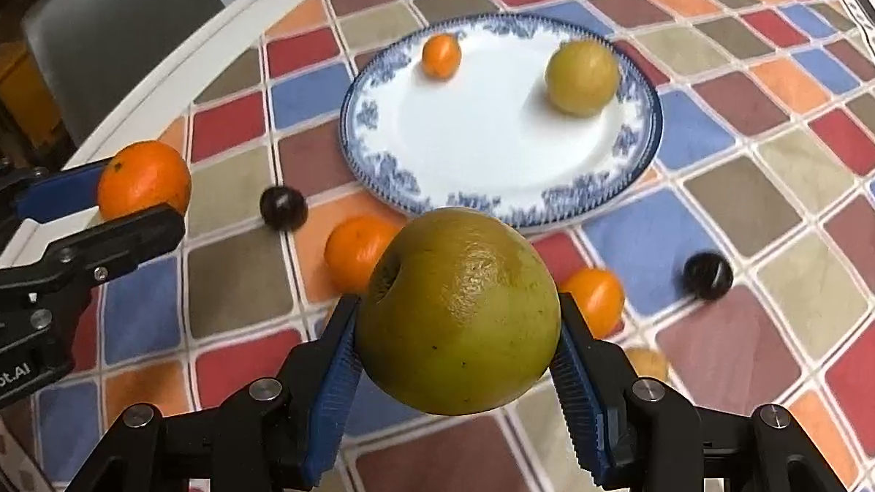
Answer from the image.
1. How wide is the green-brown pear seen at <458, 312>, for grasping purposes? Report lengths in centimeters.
4.5
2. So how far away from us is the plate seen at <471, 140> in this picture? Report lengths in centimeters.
28.9
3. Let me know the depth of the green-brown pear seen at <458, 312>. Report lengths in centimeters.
8.4
